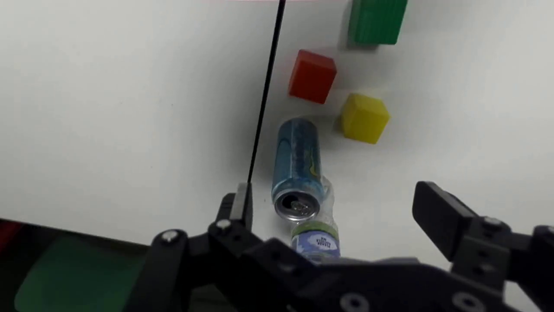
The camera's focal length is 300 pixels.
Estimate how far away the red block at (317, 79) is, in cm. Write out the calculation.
Physical size ≈ 5.5 cm
Edges: (292, 71), (332, 84)
Apparent size = √((332 − 292)² + (84 − 71)²) = 42 px
Depth = focal length × physical size / apparent size = 300 × 5.5 / 42 = 39.3 cm
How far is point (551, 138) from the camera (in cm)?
45.8
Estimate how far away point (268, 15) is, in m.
0.386
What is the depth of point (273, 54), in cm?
42.7
